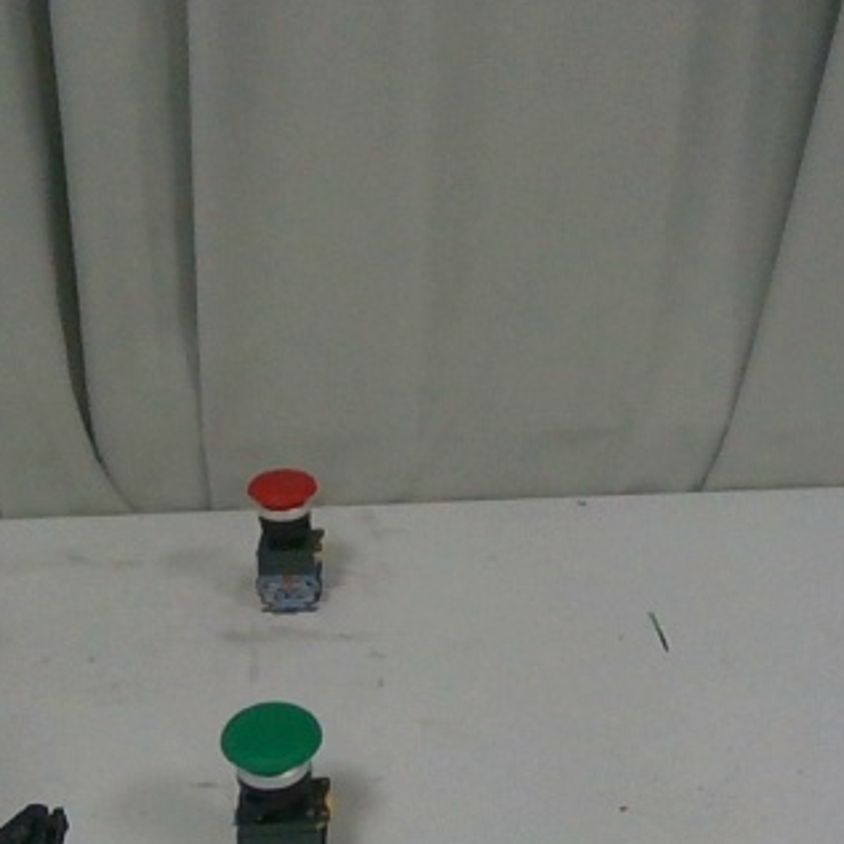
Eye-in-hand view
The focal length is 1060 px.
The estimated width of the green button near 270,738 is 1.4 inches.
The green button near 270,738 and the red-capped button near 280,491 sit about 8.4 inches from each other.
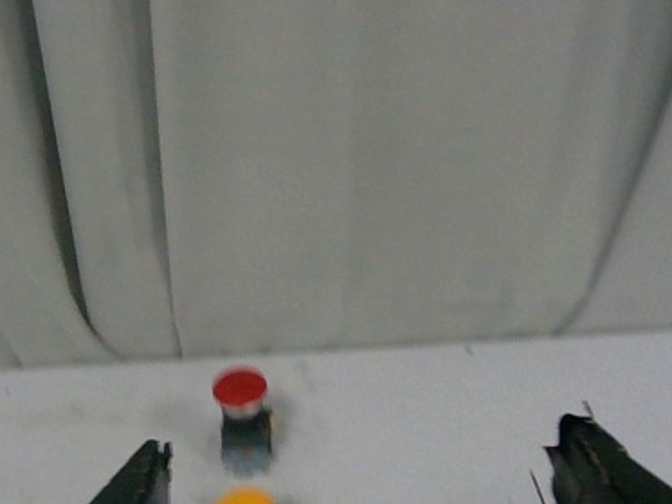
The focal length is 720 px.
The estimated width of the cap near 240,386 is 1.6 inches.
